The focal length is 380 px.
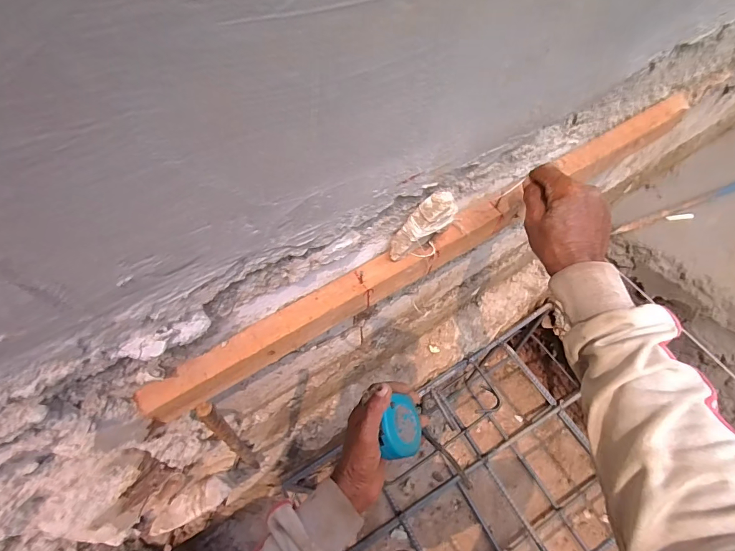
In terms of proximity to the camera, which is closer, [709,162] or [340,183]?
[340,183]

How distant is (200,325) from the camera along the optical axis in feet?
1.130

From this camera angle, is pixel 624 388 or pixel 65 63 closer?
pixel 65 63

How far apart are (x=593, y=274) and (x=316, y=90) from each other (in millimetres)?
295

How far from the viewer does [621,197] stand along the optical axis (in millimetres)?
1040

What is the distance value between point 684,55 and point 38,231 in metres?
0.750

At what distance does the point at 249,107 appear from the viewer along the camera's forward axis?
0.718ft

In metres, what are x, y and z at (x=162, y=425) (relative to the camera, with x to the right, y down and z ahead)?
(-0.249, 0.182, 0.462)

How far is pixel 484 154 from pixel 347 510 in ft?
1.353

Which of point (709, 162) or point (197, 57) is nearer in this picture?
point (197, 57)

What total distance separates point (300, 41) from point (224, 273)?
7.42 inches

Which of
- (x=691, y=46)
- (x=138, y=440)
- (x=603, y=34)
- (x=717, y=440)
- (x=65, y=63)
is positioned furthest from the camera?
(x=691, y=46)

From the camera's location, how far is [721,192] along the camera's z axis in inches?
41.76

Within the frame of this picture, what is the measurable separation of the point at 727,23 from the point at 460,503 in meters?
1.324

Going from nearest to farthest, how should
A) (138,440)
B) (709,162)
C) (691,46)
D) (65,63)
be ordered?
(65,63)
(138,440)
(691,46)
(709,162)

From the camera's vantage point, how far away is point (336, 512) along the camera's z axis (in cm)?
40.5

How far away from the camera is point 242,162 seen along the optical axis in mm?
242

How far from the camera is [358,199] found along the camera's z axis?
0.348 m

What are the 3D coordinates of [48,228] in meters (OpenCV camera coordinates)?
(-0.171, -0.025, 0.204)

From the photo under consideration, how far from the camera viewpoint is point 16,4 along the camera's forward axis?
14.1cm

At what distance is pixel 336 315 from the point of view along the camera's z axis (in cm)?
45.0

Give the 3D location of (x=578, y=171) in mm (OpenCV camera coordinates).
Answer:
(293, -145, 529)

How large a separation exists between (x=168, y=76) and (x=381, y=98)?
5.56 inches
